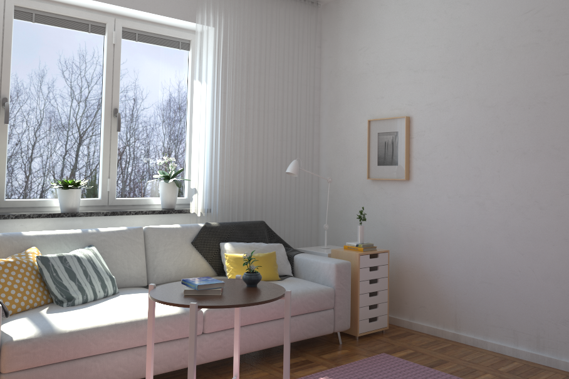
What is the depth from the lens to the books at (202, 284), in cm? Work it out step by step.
Edges: (183, 285), (224, 281)
Actual span parallel to the image plane ≈ 18.5 cm
Span in pixels = √((224 − 183)² + (285 − 281)²) = 41 px
Focal length ≈ 560 px
Distance = focal length × actual span / span in pixels = 560 × 18.5 / 41 = 252.7 cm
